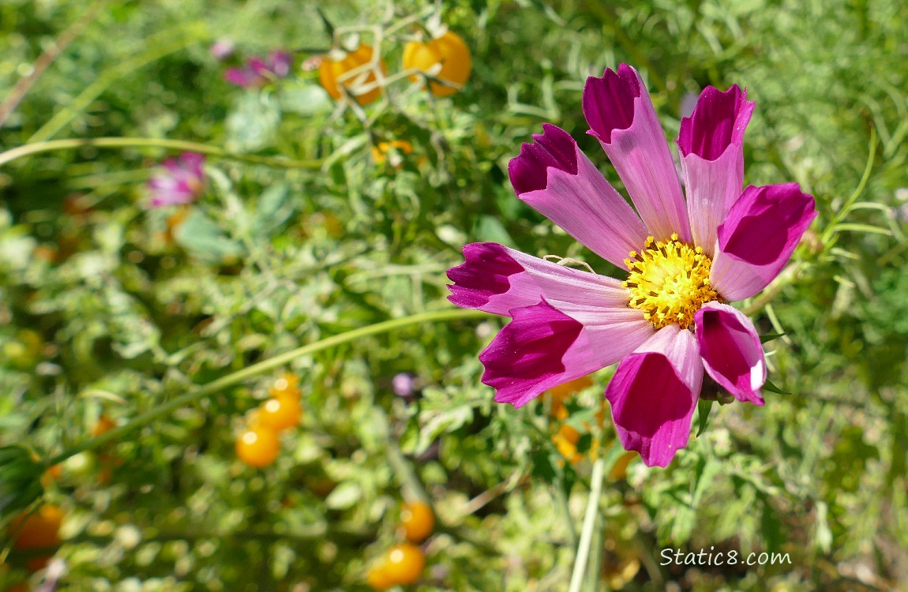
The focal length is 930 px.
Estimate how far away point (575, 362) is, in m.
0.170
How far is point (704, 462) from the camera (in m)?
0.215
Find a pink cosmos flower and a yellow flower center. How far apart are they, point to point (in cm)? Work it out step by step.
Pink cosmos flower: at (652, 260), depth: about 18.9 cm
Yellow flower center: at (669, 282), depth: about 18.3 cm
Offset in the image plane: about 0.5 cm
Depth offset = 18.9 - 18.3 = 0.6 cm
Straight-line distance = sqrt(offset in the image plane^2 + depth offset^2) = sqrt(0.5^2 + 0.6^2) = 0.8 cm
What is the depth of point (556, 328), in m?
0.177
